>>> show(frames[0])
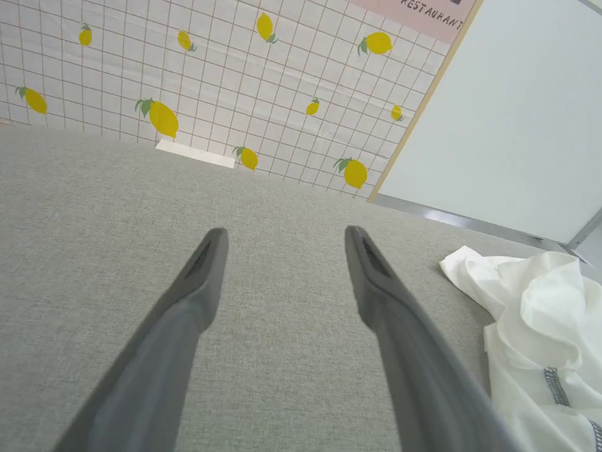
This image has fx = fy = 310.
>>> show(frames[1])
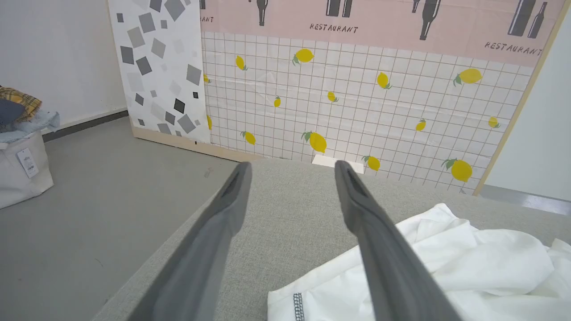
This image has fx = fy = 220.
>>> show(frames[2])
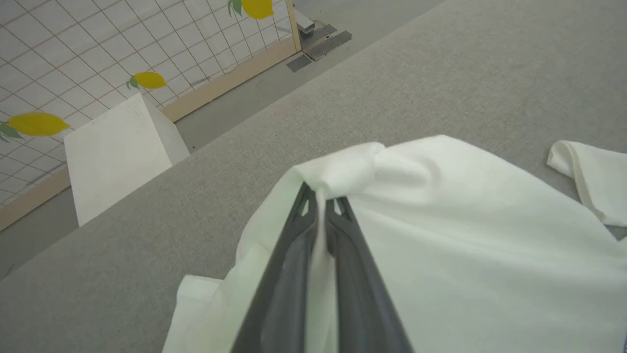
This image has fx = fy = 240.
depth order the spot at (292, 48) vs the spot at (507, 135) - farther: the spot at (292, 48)
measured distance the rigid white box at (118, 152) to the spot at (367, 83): 57.3 cm
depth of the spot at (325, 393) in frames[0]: 19.6 cm
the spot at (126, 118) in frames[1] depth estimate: 172.6 cm
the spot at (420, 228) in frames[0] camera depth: 43.8 cm
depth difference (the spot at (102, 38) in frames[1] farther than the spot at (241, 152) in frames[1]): 21.3 cm
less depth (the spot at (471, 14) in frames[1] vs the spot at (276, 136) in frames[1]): the spot at (471, 14) in frames[1]
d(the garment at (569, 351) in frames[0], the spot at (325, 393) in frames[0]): 18.9 cm
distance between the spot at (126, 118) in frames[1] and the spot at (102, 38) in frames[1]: 59.6 cm
